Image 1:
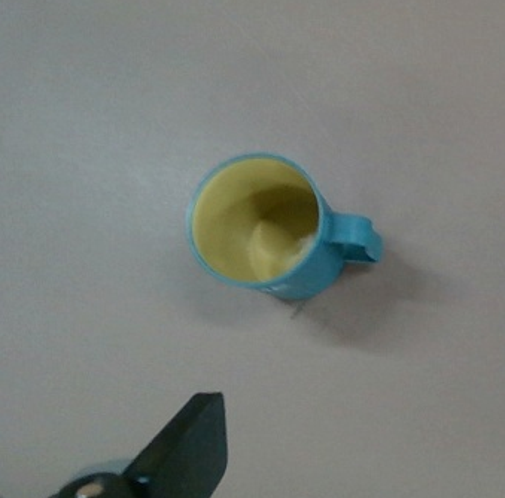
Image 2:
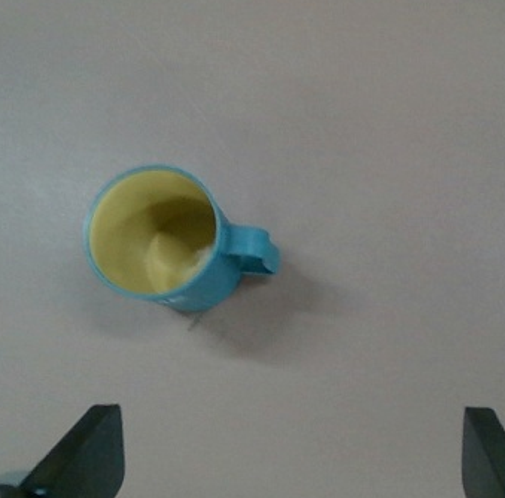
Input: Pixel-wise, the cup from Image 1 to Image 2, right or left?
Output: left
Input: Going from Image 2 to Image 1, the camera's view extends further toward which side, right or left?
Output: left
